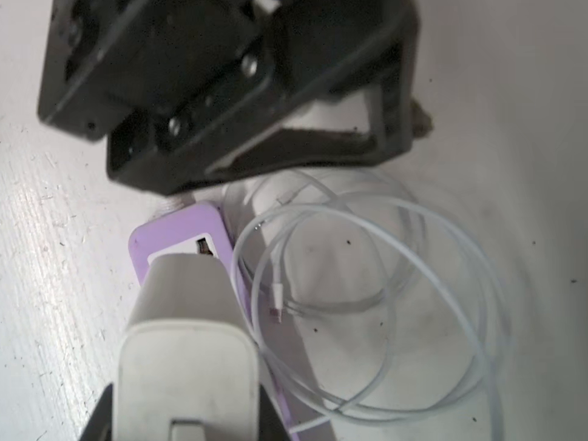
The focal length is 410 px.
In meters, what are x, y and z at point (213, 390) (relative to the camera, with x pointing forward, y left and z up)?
(0.074, 0.015, -0.028)

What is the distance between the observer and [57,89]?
0.234ft

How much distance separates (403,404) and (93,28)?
0.239 metres

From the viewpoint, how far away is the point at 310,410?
243 mm

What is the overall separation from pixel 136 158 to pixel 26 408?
210 mm

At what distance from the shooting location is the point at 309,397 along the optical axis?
24.1cm

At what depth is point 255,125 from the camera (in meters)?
0.078

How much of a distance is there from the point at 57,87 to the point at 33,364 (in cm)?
20.3

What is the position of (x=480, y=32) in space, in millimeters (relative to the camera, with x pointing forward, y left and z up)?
(252, -99, 99)

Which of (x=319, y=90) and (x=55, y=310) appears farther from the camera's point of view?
(x=55, y=310)

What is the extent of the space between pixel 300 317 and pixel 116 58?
0.636 ft

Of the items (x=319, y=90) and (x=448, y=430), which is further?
(x=448, y=430)

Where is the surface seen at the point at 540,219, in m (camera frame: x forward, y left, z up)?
(0.262, -0.125, 0.003)

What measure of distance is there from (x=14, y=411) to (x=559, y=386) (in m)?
0.295

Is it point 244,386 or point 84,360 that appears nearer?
point 244,386

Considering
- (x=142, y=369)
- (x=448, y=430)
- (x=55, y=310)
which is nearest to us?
(x=142, y=369)

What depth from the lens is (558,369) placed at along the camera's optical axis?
26.7 cm

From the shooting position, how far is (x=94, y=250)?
217 mm

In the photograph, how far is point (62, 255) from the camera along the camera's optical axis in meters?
0.213

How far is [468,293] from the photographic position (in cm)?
25.6

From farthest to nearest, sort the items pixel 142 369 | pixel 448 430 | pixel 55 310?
pixel 448 430
pixel 55 310
pixel 142 369

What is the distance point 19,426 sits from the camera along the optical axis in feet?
0.703

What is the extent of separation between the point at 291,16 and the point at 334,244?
0.174 metres
